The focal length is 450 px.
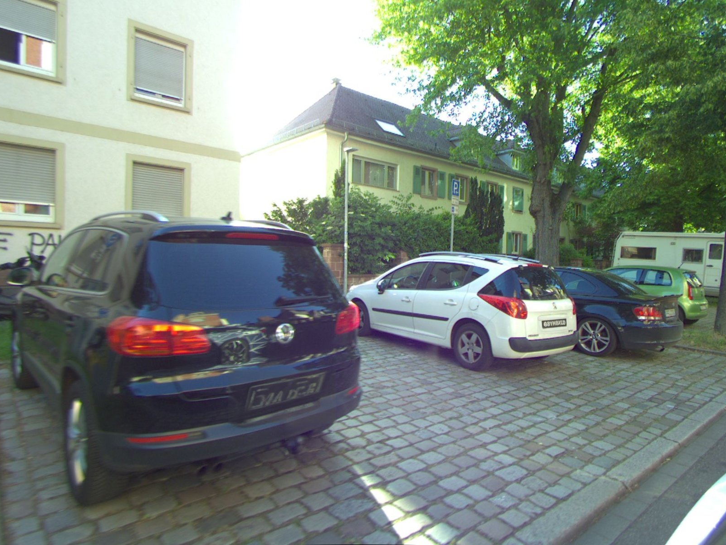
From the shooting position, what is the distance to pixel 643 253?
70.5 feet

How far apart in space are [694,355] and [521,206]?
22278 millimetres

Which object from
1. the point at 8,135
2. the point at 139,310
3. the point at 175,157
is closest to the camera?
the point at 139,310

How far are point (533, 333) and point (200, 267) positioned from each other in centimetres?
446

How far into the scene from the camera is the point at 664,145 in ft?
30.6

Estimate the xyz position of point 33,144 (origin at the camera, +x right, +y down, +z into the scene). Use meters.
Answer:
(-6.91, -2.59, 9.40)

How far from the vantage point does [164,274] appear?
2.36 m

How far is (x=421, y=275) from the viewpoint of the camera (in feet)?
22.7

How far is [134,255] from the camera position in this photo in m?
2.53

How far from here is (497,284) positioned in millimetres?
5910

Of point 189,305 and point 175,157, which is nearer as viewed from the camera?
point 189,305

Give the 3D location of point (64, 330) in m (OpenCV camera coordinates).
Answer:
(-2.59, 0.48, 3.90)

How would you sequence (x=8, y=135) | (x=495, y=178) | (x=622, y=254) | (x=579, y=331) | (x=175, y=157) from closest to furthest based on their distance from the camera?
(x=579, y=331)
(x=8, y=135)
(x=175, y=157)
(x=622, y=254)
(x=495, y=178)

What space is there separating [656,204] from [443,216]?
560 inches

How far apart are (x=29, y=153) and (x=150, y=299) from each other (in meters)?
9.60

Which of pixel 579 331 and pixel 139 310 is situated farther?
pixel 579 331

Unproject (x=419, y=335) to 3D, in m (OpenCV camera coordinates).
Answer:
(0.85, 0.91, 6.80)

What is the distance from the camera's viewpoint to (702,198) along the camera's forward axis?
91.2 feet

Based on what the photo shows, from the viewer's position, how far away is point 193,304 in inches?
92.4

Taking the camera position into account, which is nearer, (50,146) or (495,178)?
(50,146)

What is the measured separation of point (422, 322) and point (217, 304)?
15.6 ft

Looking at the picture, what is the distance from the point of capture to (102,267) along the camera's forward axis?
9.17ft

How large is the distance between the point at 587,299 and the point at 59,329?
7.27 metres
